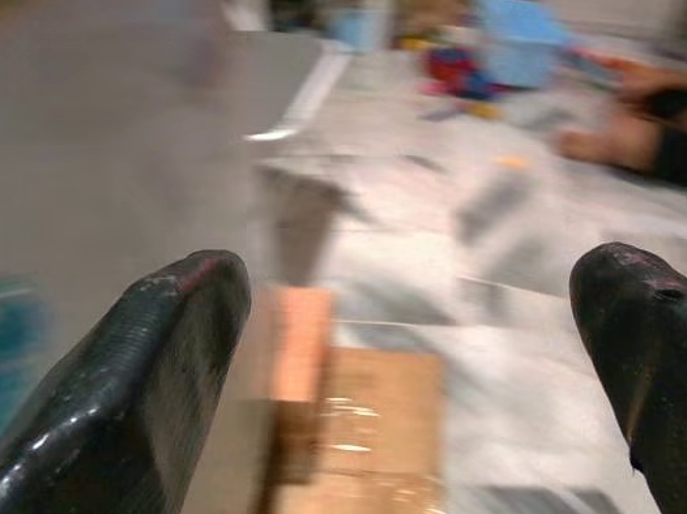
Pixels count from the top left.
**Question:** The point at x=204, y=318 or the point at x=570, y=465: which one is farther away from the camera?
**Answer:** point at x=570, y=465

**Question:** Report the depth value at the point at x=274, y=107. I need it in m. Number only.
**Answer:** 0.897

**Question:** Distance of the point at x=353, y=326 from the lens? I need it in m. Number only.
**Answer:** 1.075

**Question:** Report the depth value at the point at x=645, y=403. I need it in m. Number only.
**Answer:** 0.077

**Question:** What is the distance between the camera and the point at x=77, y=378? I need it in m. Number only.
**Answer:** 0.063

